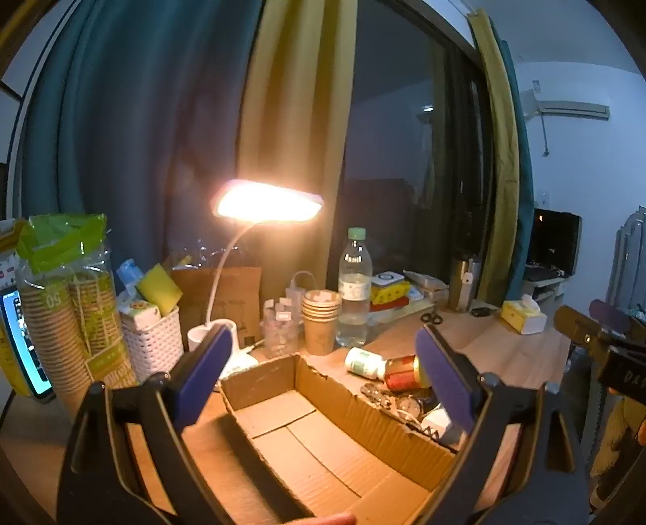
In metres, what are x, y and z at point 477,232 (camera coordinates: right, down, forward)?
(0.824, -0.152, 1.109)

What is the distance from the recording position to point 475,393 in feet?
0.20

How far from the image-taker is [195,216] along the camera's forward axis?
0.44 meters

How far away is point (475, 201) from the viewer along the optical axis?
1110mm

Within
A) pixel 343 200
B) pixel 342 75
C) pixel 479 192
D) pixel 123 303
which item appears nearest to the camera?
pixel 123 303

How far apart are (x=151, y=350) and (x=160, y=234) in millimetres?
247

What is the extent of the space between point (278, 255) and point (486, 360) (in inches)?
20.04

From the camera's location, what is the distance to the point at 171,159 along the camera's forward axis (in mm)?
389

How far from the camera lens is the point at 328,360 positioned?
432 mm

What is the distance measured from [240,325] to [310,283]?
22.1 centimetres

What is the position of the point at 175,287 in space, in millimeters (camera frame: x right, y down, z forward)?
(-224, 40, 336)

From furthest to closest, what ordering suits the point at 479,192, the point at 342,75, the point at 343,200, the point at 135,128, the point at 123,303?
the point at 479,192 → the point at 343,200 → the point at 342,75 → the point at 135,128 → the point at 123,303

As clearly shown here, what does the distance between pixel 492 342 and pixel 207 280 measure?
1.983 ft

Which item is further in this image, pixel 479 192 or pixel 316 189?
pixel 479 192

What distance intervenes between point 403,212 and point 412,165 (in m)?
0.23

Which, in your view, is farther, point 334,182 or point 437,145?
point 437,145

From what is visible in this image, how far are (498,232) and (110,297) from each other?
1.43 metres

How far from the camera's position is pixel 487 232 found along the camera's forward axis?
108.1cm

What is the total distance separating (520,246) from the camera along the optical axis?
0.92 metres

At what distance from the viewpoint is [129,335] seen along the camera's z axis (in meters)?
0.25

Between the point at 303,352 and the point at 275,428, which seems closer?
the point at 275,428

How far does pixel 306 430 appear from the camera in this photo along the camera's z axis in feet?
0.86

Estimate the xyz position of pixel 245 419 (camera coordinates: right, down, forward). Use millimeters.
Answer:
(-100, 210, 273)
